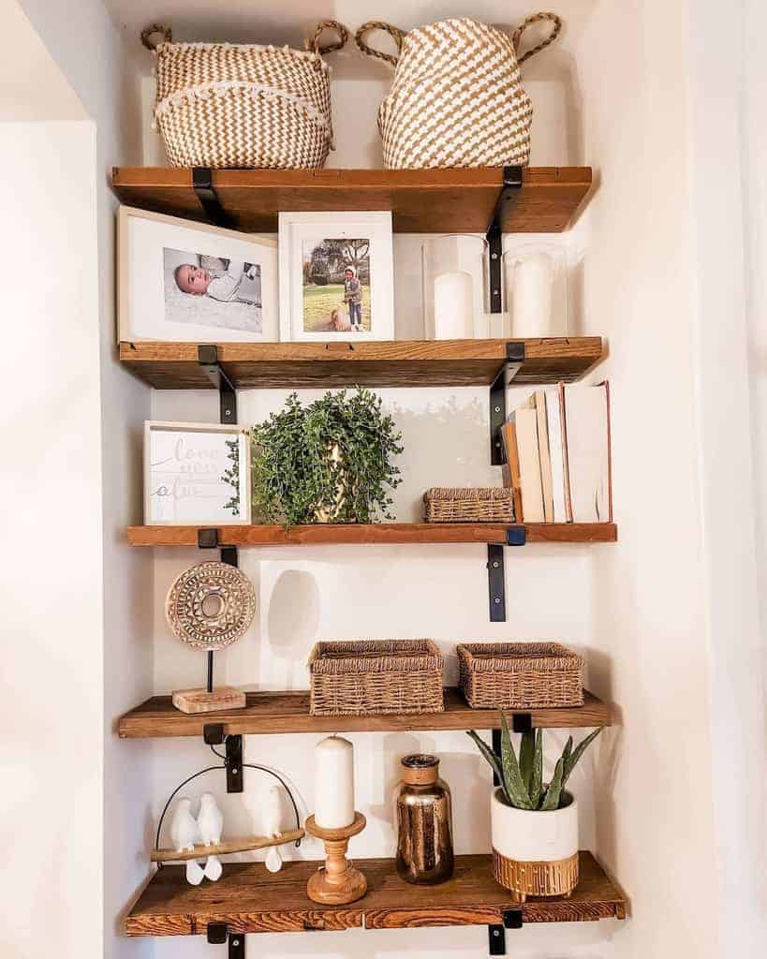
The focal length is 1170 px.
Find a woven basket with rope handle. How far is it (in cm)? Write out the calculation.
Position in the image: (244, 101)
Opposite edges: (156, 95), (329, 107)
Span in the image = √((329 − 156)² + (107 − 95)²) = 173 px
True span ≈ 31.3 cm
Depth = focal length × true span / span in the image = 1170 × 31.3 / 173 = 211.7 cm
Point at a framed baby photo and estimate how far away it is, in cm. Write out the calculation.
Position in the image: (195, 281)
Opposite edges: (118, 260), (277, 304)
Span in the image = √((277 − 118)² + (304 − 260)²) = 165 px
True span ≈ 30.5 cm
Depth = focal length × true span / span in the image = 1170 × 30.5 / 165 = 216.3 cm
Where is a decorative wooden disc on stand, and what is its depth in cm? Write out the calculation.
Position in the image: (209, 626)
Opposite edges: (205, 712), (213, 560)
Span in the image = √((213 − 205)² + (712 − 560)²) = 152 px
True span ≈ 27.7 cm
Depth = focal length × true span / span in the image = 1170 × 27.7 / 152 = 213.2 cm
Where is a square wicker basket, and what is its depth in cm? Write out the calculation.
Position in the image: (376, 678)
Opposite edges: (312, 680), (441, 675)
Span in the image = √((441 − 312)² + (680 − 675)²) = 129 px
True span ≈ 23.1 cm
Depth = focal length × true span / span in the image = 1170 × 23.1 / 129 = 209.5 cm
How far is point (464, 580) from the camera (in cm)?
231.0
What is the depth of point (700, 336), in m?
1.792
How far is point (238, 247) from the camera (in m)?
2.212
